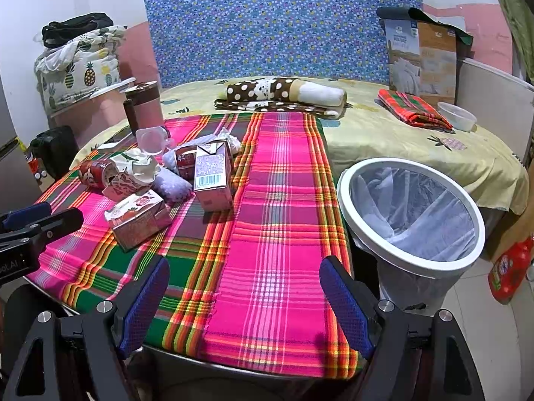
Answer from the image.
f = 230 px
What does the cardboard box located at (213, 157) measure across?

To grasp the cardboard box located at (213, 157), the gripper must open about 4 centimeters.

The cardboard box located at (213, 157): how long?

End to end, the cardboard box located at (213, 157) spans about 8 centimeters.

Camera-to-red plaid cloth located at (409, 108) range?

Seen from the camera, the red plaid cloth located at (409, 108) lies at a depth of 70 centimeters.

